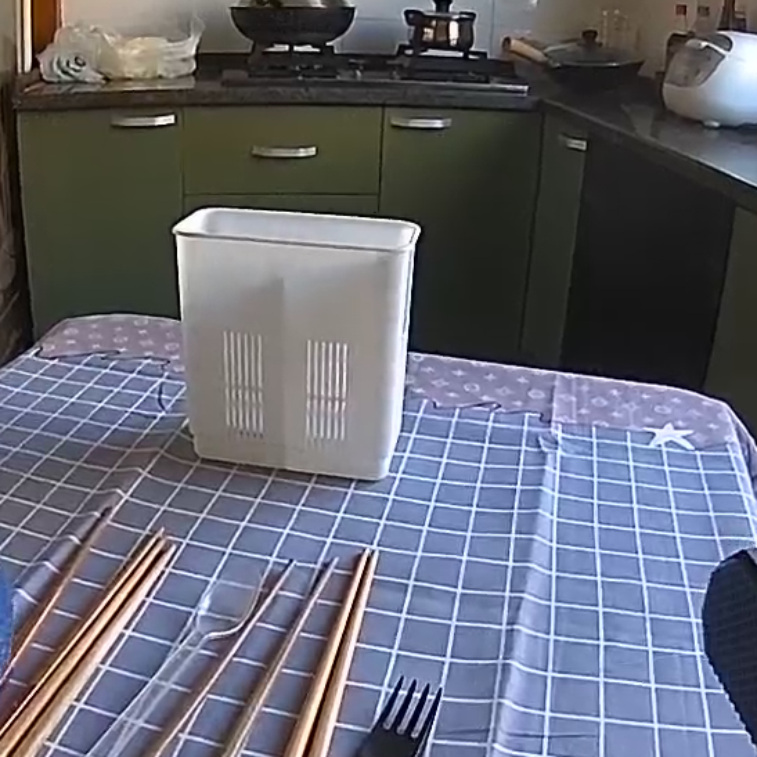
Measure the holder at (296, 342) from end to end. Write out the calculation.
Actual size ~ 16.4 cm
Edges: (276, 470), (299, 214)
Size in pixels = sqrt((299 - 276)**2 + (470 - 214)**2) = 257 px
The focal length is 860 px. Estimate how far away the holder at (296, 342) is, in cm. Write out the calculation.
Depth = focal length * actual size / size in pixels = 860 * 16.4 / 257 = 54.9 cm
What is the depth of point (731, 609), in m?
0.099
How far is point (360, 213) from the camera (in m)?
2.030
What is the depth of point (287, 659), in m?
0.387
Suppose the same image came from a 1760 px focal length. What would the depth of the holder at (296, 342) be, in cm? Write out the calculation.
Depth = focal length * actual size / size in pixels = 1760 * 16.4 / 257 = 112.3 cm
